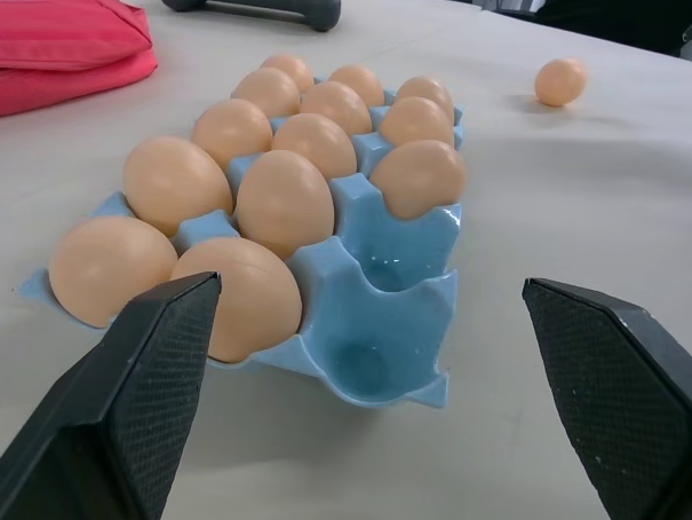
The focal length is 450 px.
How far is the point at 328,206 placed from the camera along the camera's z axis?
173mm

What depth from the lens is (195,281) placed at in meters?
0.091

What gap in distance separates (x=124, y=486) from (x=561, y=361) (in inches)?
3.09

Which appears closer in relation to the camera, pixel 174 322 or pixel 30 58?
pixel 174 322

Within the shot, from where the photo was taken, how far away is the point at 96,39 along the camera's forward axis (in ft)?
0.982

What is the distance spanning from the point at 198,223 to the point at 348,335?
0.215ft

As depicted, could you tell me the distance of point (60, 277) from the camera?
0.133 m

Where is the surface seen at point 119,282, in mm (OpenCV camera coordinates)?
(-67, 7, 132)

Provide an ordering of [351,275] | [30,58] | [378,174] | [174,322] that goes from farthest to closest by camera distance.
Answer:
[30,58] > [378,174] > [351,275] > [174,322]

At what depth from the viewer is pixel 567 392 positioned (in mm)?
85

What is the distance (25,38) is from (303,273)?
259 mm

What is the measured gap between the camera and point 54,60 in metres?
0.279

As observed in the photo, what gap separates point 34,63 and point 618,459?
34.3 cm

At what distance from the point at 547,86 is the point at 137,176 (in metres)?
0.341

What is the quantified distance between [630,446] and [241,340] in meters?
0.097

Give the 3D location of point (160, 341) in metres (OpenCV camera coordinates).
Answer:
(-0.029, 0.013, 0.070)

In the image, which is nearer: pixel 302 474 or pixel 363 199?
pixel 302 474

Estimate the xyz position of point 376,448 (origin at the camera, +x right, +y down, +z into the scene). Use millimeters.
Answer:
(9, 57, 137)

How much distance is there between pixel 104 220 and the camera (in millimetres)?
140

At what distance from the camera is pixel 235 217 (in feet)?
0.577

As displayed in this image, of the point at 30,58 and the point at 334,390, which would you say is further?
the point at 30,58

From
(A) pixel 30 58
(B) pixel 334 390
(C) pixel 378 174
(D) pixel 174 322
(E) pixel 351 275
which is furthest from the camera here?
(A) pixel 30 58

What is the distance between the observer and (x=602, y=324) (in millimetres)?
75
